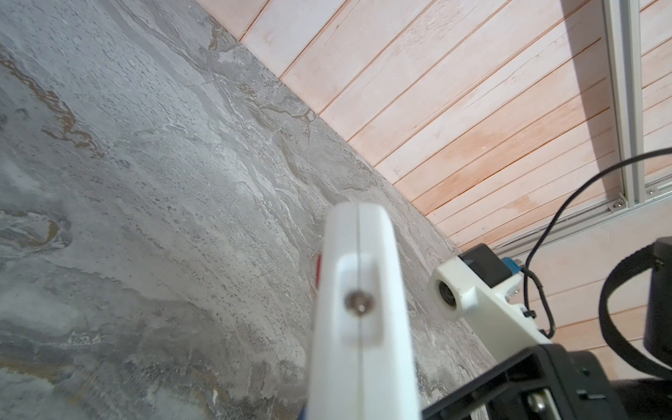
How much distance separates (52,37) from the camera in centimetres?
20.7

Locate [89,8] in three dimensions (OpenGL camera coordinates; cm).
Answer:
(-18.1, 13.8, -23.7)

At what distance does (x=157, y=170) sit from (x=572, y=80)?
59.1cm

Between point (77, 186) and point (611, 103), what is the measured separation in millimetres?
673

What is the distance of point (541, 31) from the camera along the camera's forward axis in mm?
412

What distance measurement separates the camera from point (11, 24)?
19.3cm

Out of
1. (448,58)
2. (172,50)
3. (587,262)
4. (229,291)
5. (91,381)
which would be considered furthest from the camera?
(587,262)

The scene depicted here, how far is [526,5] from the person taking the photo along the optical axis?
0.389 meters

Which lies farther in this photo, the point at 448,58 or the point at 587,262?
the point at 587,262

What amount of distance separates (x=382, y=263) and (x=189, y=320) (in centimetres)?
15.7

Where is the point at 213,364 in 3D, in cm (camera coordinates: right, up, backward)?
(-7.6, -9.1, -18.2)

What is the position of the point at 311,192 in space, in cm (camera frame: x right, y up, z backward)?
(-2.8, 1.7, -34.3)

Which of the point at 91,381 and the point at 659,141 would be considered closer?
the point at 91,381

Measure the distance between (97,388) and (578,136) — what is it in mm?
734

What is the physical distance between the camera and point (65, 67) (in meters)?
0.204

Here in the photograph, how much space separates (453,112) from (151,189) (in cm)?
45.9

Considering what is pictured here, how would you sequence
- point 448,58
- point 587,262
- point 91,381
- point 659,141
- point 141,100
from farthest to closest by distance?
point 587,262 > point 659,141 > point 448,58 > point 141,100 > point 91,381

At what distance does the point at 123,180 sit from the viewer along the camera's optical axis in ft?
0.642

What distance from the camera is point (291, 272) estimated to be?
0.866 ft

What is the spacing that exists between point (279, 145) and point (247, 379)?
22.6 centimetres

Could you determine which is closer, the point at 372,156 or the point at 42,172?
the point at 42,172

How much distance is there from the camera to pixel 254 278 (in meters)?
0.232

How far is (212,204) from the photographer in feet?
0.775
